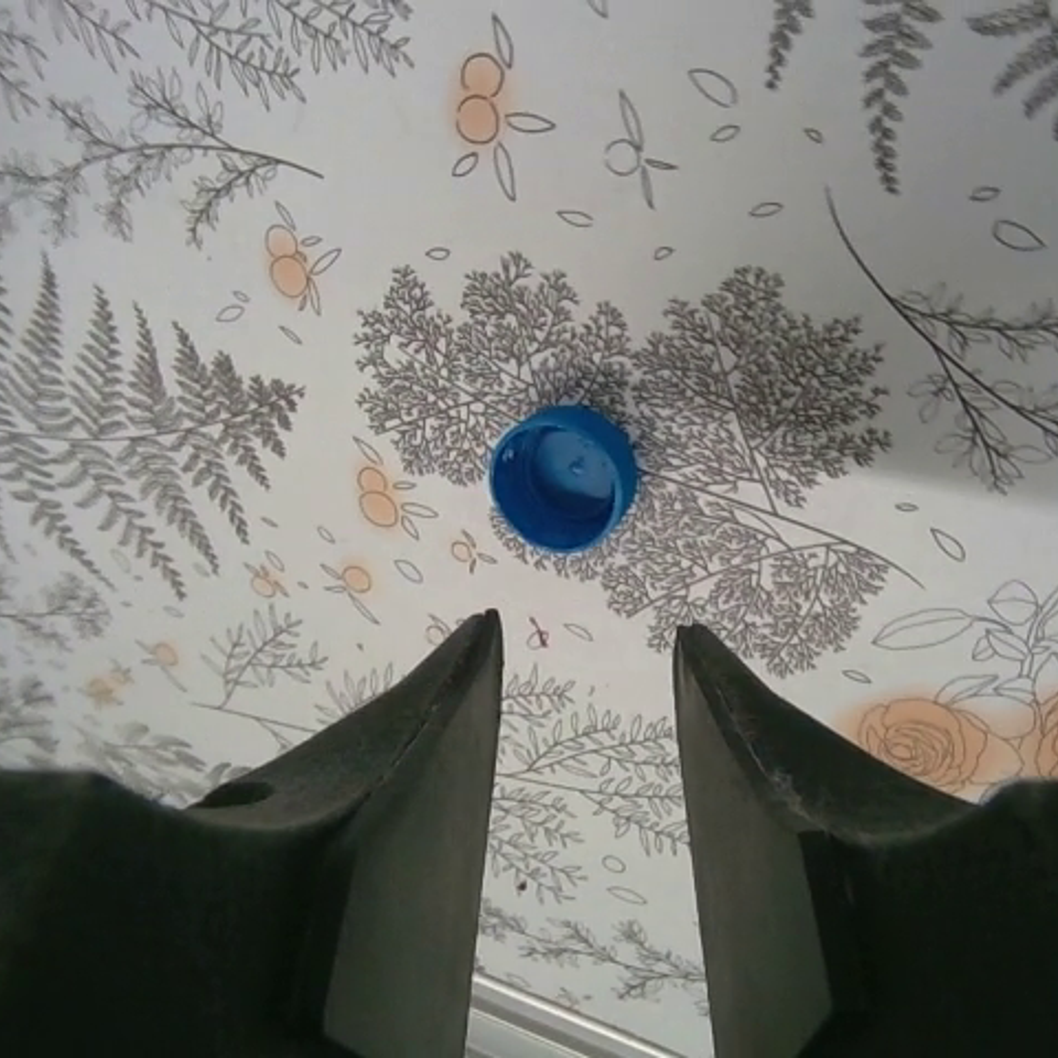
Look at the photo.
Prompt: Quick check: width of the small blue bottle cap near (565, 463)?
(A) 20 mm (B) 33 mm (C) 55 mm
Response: B

